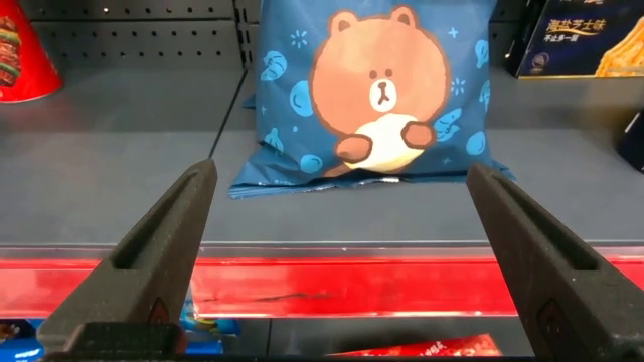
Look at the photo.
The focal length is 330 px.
From the lens, point (275, 162) is about 238 mm away.
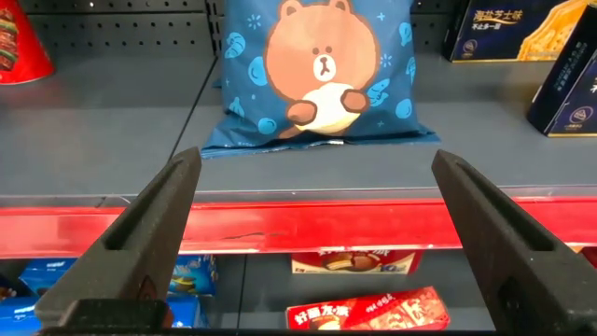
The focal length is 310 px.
From the lens, point (476, 63) is about 454 mm away.
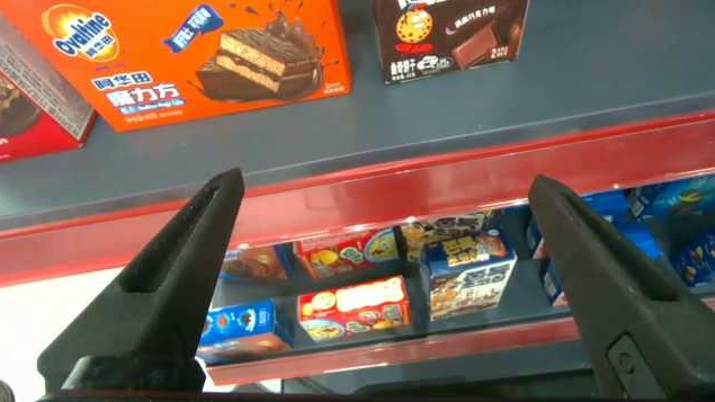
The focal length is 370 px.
From the lens, point (428, 231) is about 526 mm away.
